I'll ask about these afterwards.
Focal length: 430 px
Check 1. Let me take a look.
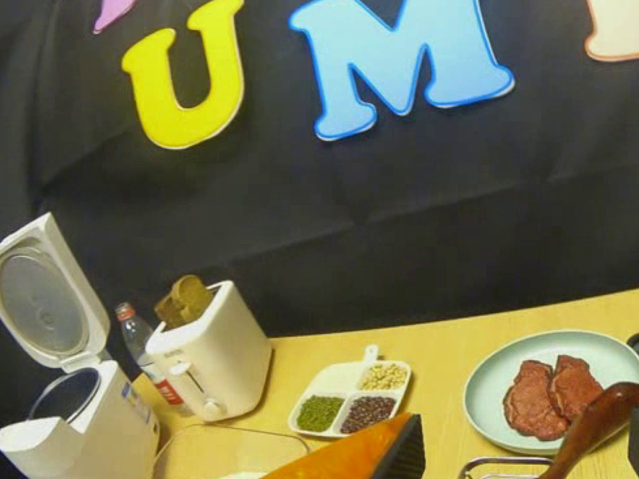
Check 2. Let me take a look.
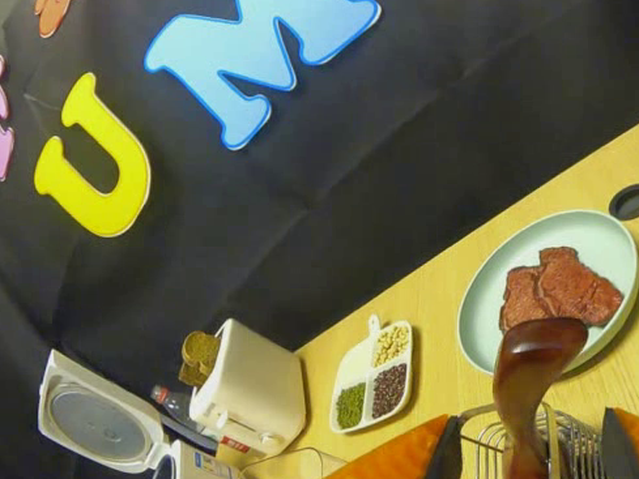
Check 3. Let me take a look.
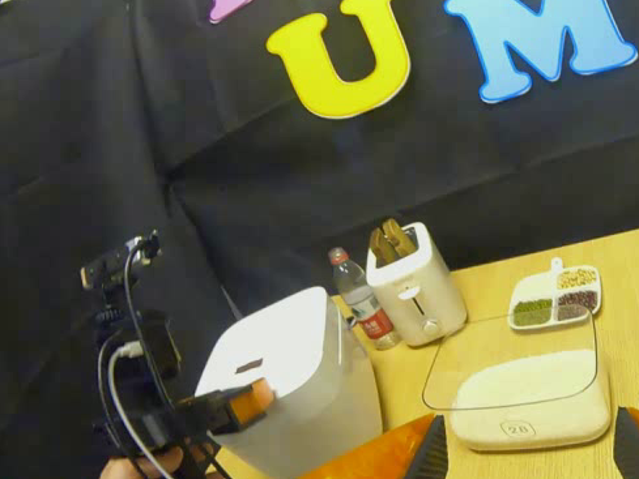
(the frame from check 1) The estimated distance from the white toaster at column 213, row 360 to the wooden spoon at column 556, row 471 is 48.7 cm.
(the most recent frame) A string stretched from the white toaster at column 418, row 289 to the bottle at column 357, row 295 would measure 11.6 cm.
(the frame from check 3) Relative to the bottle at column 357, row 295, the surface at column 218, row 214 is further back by 42.2 cm.
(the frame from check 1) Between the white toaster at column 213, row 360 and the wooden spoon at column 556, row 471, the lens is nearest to the wooden spoon.
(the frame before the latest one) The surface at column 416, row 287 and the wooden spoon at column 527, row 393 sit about 47.1 cm from each other.
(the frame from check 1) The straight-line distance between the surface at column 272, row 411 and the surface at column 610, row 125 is 71.4 cm.
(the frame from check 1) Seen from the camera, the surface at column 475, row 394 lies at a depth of 41.7 cm.
